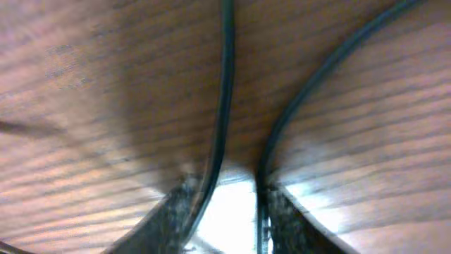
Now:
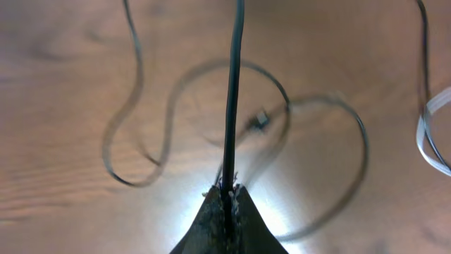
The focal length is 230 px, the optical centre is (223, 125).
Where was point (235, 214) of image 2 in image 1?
on the gripper
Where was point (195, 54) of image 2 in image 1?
out of view
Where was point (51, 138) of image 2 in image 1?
out of view
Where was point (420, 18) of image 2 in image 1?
out of view
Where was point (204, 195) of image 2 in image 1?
out of view
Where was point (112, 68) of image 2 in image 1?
out of view
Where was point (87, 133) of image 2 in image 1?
out of view
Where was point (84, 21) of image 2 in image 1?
out of view
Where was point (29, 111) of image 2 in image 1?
out of view
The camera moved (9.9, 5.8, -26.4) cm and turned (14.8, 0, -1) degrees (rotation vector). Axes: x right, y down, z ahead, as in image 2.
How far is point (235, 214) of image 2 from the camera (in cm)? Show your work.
In image 1: it moves with the camera, so can't triangulate
Estimated depth ~ 7.0 cm
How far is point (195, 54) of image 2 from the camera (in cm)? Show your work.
In image 1: out of view, so can't triangulate
Estimated depth ~ 34.1 cm
